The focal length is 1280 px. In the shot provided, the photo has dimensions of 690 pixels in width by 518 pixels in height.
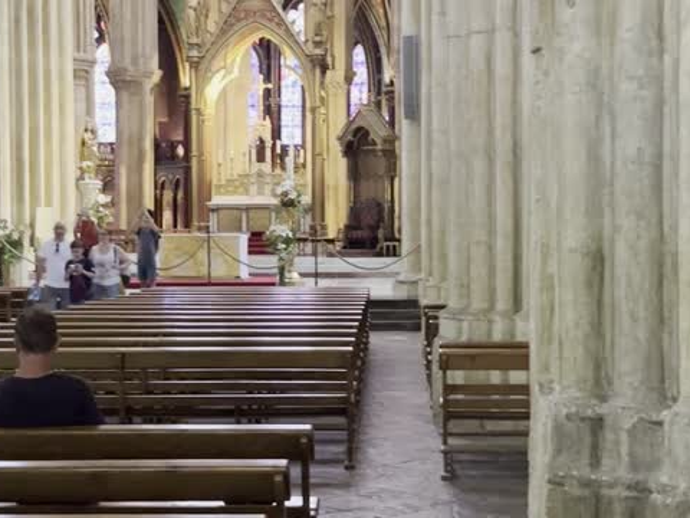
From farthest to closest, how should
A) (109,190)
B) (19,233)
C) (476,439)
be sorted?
(109,190) > (19,233) > (476,439)

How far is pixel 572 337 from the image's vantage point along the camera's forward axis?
560 cm

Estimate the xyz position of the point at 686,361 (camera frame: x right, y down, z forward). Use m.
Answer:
(1.36, 0.41, 5.15)

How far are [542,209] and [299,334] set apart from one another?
4.34 m

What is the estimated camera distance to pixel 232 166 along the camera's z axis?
3938 cm

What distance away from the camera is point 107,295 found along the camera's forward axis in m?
16.3

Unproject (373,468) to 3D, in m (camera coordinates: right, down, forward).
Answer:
(0.18, 1.36, 8.33)

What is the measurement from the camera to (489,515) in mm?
6998

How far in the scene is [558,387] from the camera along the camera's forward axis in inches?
222

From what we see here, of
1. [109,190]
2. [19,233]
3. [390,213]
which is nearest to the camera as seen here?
[19,233]

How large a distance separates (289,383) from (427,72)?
35.1ft

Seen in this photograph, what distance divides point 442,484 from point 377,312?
12.6 meters

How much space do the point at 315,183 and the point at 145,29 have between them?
6929 mm

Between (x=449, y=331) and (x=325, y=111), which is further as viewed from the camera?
(x=325, y=111)

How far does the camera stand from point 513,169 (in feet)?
36.1

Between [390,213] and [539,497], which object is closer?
[539,497]

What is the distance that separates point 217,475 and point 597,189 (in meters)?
2.36

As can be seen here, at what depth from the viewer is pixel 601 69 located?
557cm

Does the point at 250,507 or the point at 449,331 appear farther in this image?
the point at 449,331

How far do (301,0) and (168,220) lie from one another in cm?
1073

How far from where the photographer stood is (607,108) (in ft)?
18.3

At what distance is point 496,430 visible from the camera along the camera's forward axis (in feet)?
31.1

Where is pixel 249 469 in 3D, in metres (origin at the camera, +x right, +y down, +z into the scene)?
(-0.31, 0.68, 4.10)
